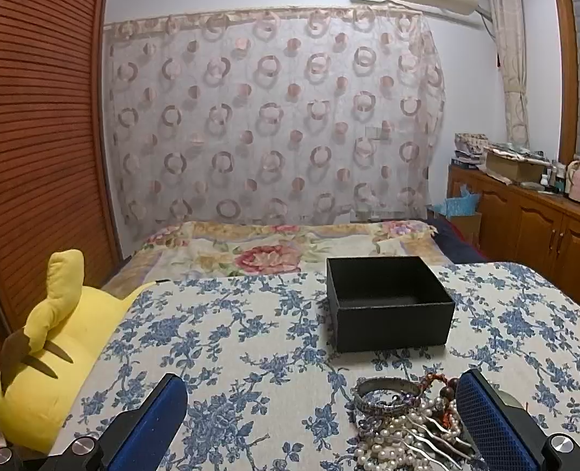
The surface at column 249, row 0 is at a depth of 1.825 m.
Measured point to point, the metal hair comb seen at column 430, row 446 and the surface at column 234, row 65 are 2.229 m apart.
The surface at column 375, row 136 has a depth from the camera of 2.157 m.
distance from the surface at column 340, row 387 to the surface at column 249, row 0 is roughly 2.346 m
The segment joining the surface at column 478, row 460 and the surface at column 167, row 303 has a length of 0.425 m.
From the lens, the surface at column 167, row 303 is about 0.449 m away.
